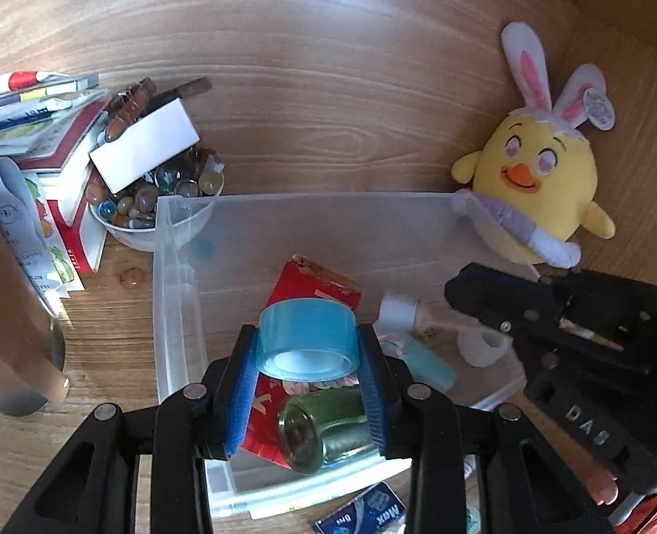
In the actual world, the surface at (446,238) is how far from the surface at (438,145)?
126 mm.
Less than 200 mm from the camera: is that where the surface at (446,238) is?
No.
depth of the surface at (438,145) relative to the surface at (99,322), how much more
163 mm.
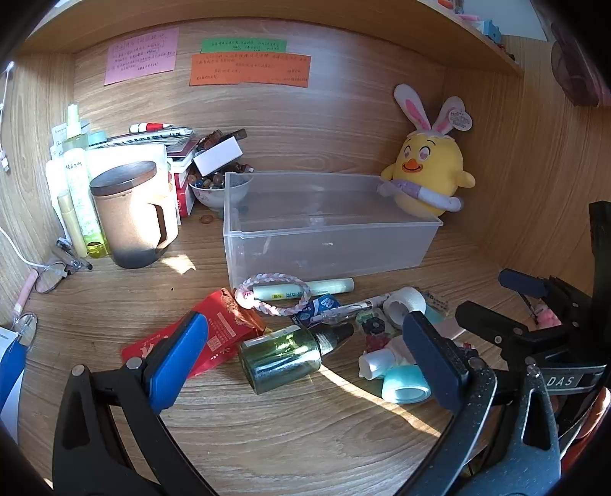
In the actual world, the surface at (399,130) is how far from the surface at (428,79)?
154 mm.
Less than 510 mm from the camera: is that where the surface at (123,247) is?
Yes.
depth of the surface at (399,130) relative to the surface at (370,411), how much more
292 mm.
